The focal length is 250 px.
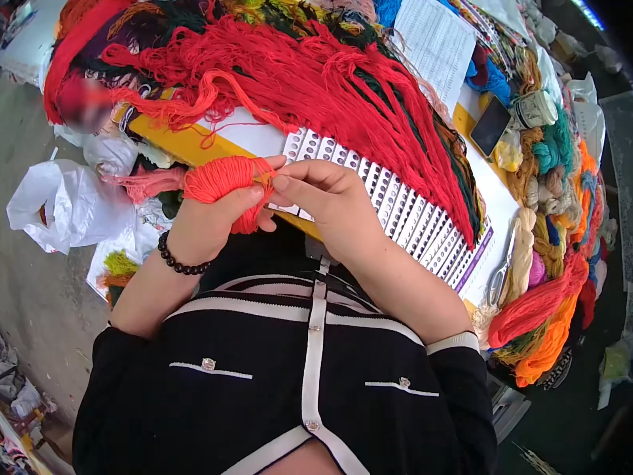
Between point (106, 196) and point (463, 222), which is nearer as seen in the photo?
point (463, 222)

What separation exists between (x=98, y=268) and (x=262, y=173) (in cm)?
123.6

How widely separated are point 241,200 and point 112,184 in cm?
81.9

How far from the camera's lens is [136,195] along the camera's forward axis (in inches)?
31.06

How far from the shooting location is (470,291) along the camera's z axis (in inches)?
18.72

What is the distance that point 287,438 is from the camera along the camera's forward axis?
145 mm

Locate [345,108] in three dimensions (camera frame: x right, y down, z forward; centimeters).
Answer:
(5.1, -20.6, 35.5)

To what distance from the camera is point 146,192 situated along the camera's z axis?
806 millimetres

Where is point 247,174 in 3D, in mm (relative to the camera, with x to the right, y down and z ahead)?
(-66, -61, 224)

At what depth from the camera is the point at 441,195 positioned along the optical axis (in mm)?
421

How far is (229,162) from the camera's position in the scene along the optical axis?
8.50 inches

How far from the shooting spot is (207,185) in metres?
0.208

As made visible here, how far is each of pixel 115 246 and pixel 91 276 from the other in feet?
0.850

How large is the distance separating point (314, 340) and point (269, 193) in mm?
153

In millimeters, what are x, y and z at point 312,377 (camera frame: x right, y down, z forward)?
(-1, 125, 195)

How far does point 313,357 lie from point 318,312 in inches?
2.32

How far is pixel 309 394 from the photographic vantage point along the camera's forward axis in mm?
181

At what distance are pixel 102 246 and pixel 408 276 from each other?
1331 millimetres

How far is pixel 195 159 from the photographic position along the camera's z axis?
362 millimetres
